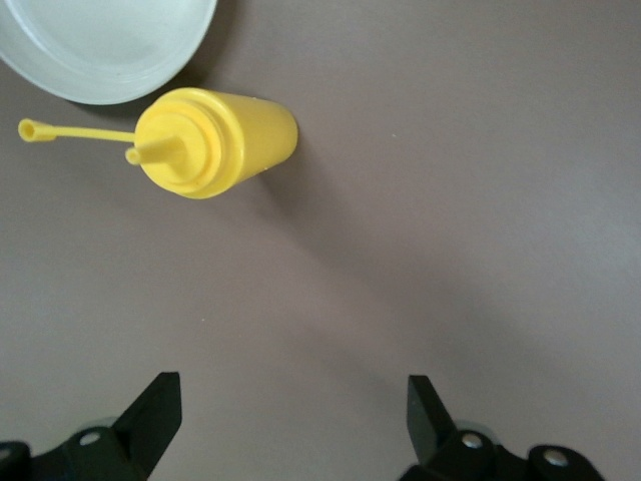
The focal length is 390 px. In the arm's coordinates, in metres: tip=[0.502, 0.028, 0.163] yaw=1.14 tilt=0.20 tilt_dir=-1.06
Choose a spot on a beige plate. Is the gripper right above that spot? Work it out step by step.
Beige plate: at (100, 49)
Spot straight below the gripper: (331, 258)
Gap right in the image ≈ -0.173 m
Gap up in the image ≈ 0.164 m
Image right, in the arm's axes = (cos(yaw), sin(yaw)) = (cos(1.14), sin(1.14)) = (0.418, 0.909)
Image up, in the arm's axes = (-sin(yaw), cos(yaw)) = (-0.909, 0.418)
Move = gap right × image right + gap up × image up = -0.173 × (0.418, 0.909) + 0.164 × (-0.909, 0.418) = (-0.221, -0.089) m
New position = tip + move = (0.502, 0.028) + (-0.221, -0.089) = (0.281, -0.061) m
Length of the move = √((-0.221)² + (-0.089)²) = 0.238 m
Lined up (within 0.02 m)? 0.238 ≥ 0.02, so no
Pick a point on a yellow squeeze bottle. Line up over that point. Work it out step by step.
Yellow squeeze bottle: at (215, 141)
Spot straight below the gripper: (331, 258)
Gap right in the image ≈ -0.033 m
Gap up in the image ≈ 0.099 m
Image right, in the arm's axes = (cos(yaw), sin(yaw)) = (cos(1.14), sin(1.14)) = (0.418, 0.909)
Image up, in the arm's axes = (-sin(yaw), cos(yaw)) = (-0.909, 0.418)
Move = gap right × image right + gap up × image up = -0.033 × (0.418, 0.909) + 0.099 × (-0.909, 0.418) = (-0.104, 0.011) m
New position = tip + move = (0.502, 0.028) + (-0.104, 0.011) = (0.398, 0.039) m
Length of the move = √((-0.104)² + 0.011²) = 0.105 m
Already lined up (within 0.02 m)? 0.105 ≥ 0.02, so no
